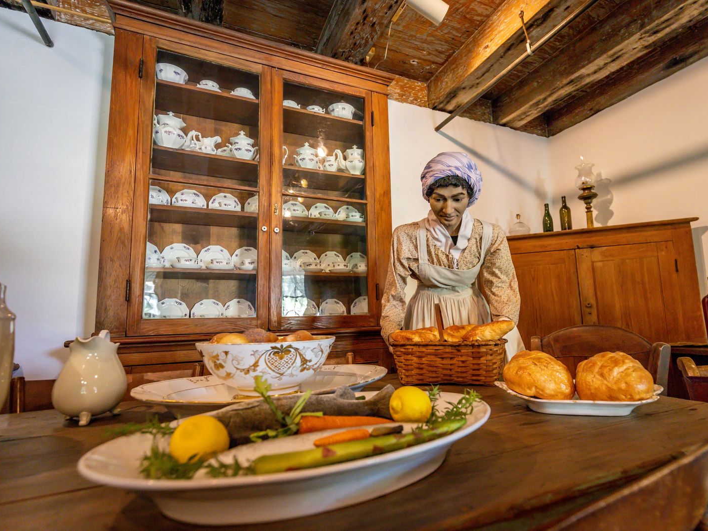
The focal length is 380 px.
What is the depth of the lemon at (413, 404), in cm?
48.8
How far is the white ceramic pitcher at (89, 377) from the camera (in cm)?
74.5
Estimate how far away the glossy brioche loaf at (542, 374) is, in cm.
72.4
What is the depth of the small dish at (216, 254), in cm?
192.5
